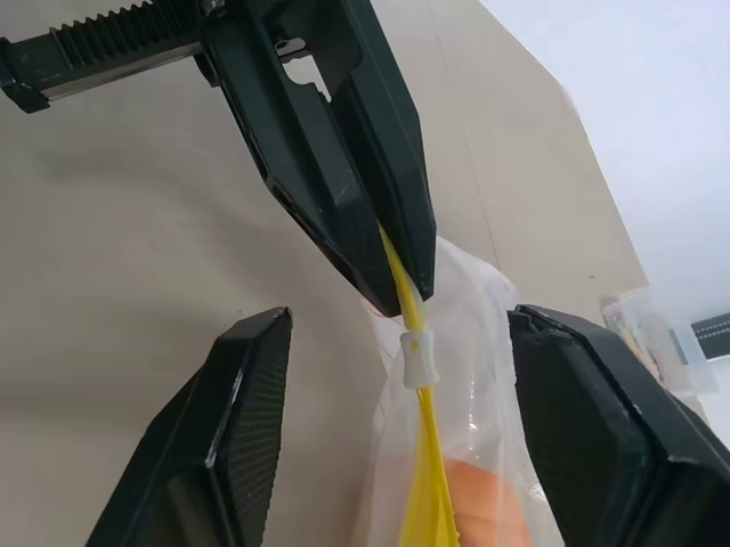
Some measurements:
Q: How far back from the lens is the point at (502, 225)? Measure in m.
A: ~0.353 m.
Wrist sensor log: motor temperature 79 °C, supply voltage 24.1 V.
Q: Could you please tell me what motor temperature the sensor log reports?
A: The reported motor temperature is 79 °C.
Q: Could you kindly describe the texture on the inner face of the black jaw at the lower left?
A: Fine ridges
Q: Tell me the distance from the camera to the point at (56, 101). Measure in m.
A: ~0.134 m.
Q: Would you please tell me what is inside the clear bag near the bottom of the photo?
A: Something orange is inside the clear bag.
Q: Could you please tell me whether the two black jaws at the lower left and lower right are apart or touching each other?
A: They are apart, with a wide gap between them.
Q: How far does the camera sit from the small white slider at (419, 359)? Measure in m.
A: ~0.102 m.
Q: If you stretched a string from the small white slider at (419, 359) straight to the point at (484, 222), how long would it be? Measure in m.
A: ~0.251 m.
